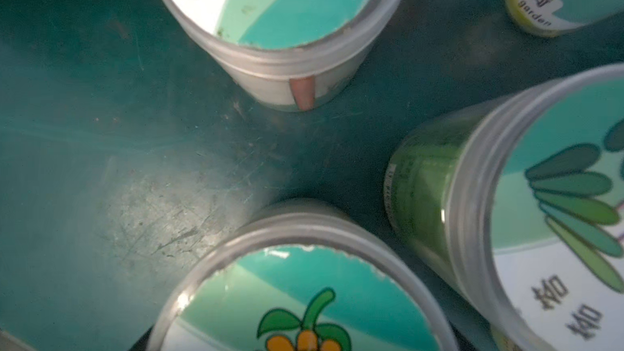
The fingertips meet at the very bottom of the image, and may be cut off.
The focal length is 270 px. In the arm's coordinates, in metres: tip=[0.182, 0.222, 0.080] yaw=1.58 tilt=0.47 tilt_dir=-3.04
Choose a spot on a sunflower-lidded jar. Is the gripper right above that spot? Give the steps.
Sunflower-lidded jar: at (300, 325)
Going straight down, the gripper lands at: (298, 337)
Gap right in the picture ≈ 0.001 m
Gap up in the picture ≈ 0.020 m
Picture right, in the arm's axes = (cos(yaw), sin(yaw)) = (cos(1.58), sin(1.58)) = (-0.009, 1.000)
Picture up, in the arm's axes = (-sin(yaw), cos(yaw)) = (-1.000, -0.009)
Move = gap right * picture right + gap up * picture up = 0.001 * (-0.009, 1.000) + 0.020 * (-1.000, -0.009) = (-0.020, 0.001) m
New position = tip + move = (0.182, 0.222) + (-0.020, 0.001) = (0.162, 0.223) m
Distance to move = sqrt((-0.020)^2 + 0.001^2) = 0.02002 m
Lined up (within 0.02 m)? 0.02002 >= 0.02, so no
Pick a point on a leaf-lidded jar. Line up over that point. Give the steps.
Leaf-lidded jar: at (589, 220)
Going straight down, the gripper lands at: (298, 337)
Gap right in the picture ≈ 0.076 m
Gap up in the picture ≈ 0.041 m
Picture right, in the arm's axes = (cos(yaw), sin(yaw)) = (cos(1.58), sin(1.58)) = (-0.009, 1.000)
Picture up, in the arm's axes = (-sin(yaw), cos(yaw)) = (-1.000, -0.009)
Move = gap right * picture right + gap up * picture up = 0.076 * (-0.009, 1.000) + 0.041 * (-1.000, -0.009) = (-0.042, 0.076) m
New position = tip + move = (0.182, 0.222) + (-0.042, 0.076) = (0.140, 0.298) m
Distance to move = sqrt((-0.042)^2 + 0.076^2) = 0.087 m
Already lined up (within 0.02 m)? 0.087 >= 0.02, so no
